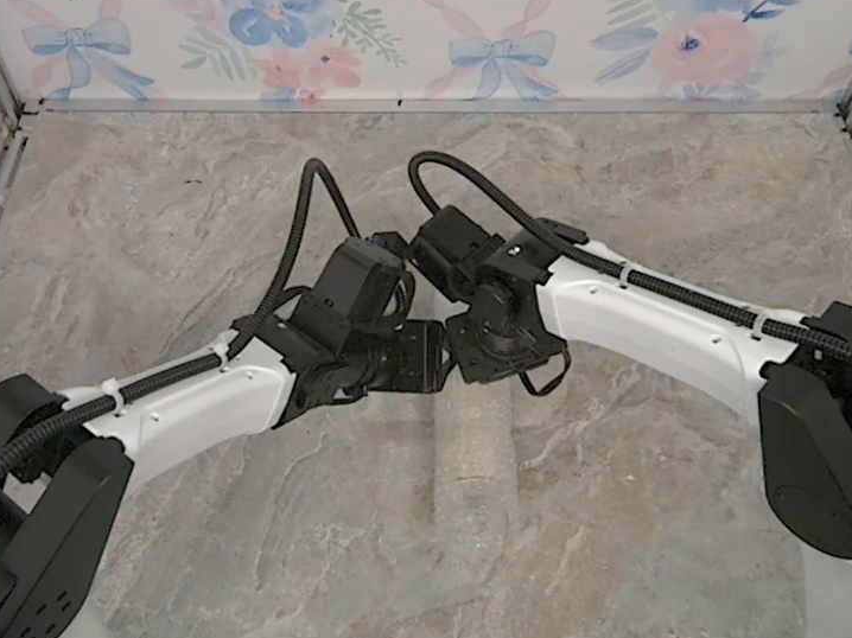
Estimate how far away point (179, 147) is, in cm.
117.9
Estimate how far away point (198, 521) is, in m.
0.87
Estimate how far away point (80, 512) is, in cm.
44.7
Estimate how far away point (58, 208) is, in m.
1.11
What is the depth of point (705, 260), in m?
1.07
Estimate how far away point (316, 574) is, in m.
0.84
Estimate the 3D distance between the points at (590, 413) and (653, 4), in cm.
53.4
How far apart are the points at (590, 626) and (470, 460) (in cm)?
18.2
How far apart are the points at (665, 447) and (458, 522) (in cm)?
25.2
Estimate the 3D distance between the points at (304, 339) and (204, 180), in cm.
50.8
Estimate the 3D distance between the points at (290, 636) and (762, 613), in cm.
43.7
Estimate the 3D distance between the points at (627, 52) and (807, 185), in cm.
28.8
